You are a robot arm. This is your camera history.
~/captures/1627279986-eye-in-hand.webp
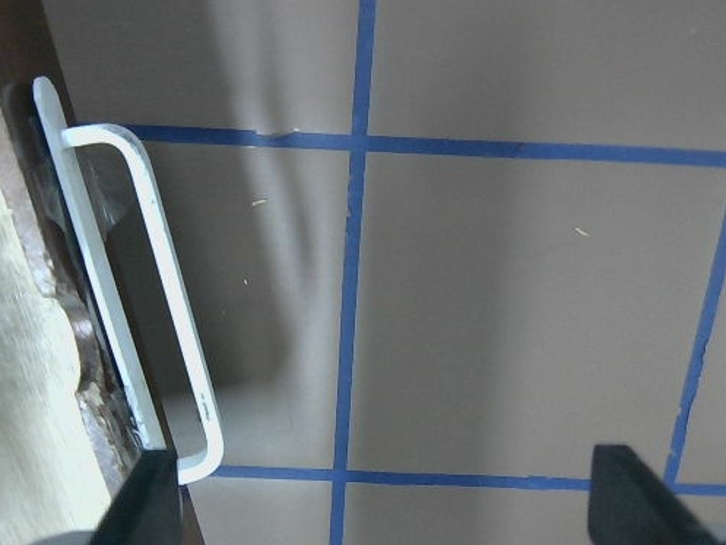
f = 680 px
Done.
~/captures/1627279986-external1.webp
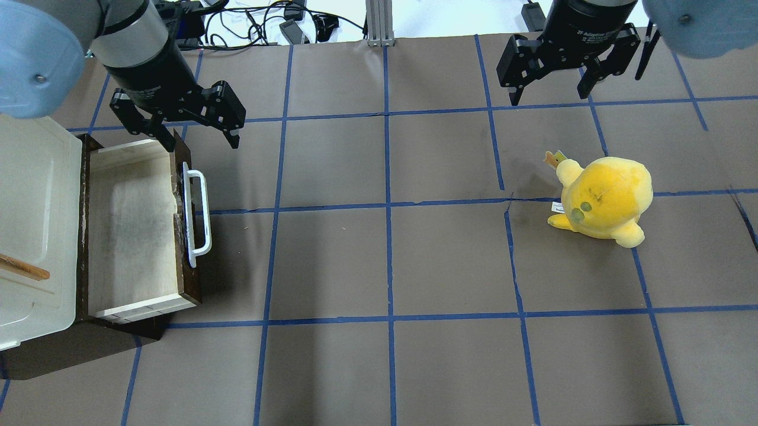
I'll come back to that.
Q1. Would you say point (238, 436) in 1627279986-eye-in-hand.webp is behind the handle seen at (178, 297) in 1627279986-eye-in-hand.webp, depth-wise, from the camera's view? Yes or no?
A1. yes

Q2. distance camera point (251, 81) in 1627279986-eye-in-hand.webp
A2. approximately 409 millimeters

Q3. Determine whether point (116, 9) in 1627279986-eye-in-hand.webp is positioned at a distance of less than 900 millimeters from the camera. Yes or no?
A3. yes

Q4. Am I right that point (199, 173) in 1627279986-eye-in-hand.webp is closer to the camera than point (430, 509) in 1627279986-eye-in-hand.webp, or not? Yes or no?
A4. yes

